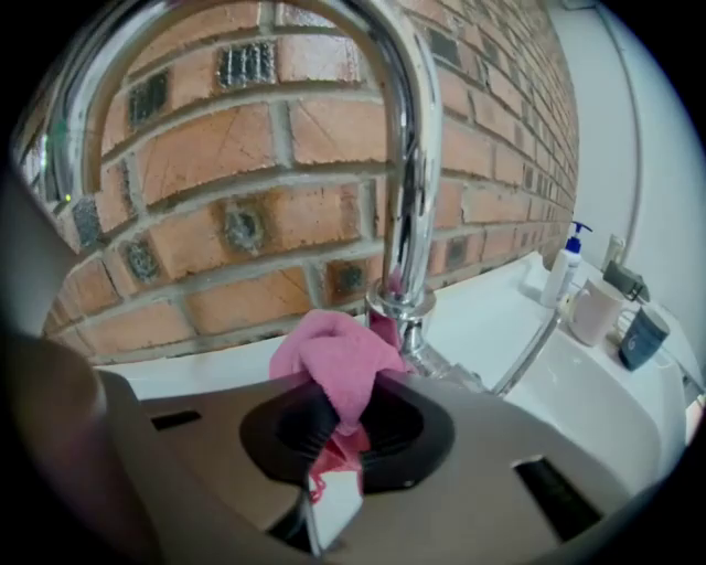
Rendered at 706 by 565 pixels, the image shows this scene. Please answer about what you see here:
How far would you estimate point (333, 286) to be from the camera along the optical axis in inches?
6.02

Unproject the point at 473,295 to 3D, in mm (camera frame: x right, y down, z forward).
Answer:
(179, 22, 211)

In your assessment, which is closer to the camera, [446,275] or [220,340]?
[220,340]

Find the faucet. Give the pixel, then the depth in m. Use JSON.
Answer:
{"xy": [410, 210], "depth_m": 0.063}

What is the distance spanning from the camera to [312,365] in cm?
8.1

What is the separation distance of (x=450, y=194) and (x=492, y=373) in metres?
0.206

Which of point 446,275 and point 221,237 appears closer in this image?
point 221,237

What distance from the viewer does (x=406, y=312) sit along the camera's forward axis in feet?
0.290

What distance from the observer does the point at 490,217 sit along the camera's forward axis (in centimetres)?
18.9

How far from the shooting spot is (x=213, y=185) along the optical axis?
84 millimetres

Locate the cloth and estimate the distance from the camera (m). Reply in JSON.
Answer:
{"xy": [330, 359], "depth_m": 0.083}

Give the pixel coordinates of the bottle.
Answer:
(568, 267)

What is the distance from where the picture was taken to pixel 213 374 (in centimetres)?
12.5

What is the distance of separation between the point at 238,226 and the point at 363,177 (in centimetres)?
10.1

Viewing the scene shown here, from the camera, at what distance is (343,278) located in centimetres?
15.3

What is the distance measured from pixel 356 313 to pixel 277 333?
8.5 centimetres

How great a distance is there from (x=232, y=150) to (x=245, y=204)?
0.039 meters

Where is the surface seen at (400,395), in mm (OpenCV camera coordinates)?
(23, 54, 67)

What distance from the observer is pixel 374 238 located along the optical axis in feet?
0.476

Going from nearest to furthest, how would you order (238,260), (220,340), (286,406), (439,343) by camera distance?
(286,406) < (238,260) < (220,340) < (439,343)
